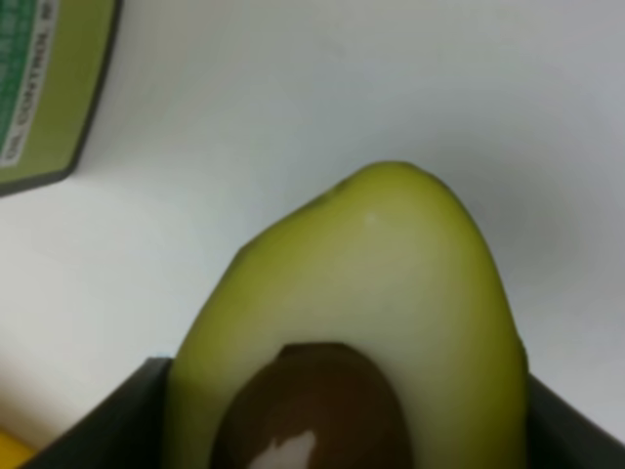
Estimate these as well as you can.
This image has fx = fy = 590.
deeper object, the spot at pixel <123, 150> vs the avocado @ <371, 293> ... The spot at pixel <123, 150>.
far object the spot at pixel <451, 184> vs the spot at pixel <393, 239> ... The spot at pixel <451, 184>.
camera range to the spot at pixel <351, 357> ... 9.2 cm.
the spot at pixel <560, 91> or the spot at pixel <171, 283> in front ... The spot at pixel <560, 91>.
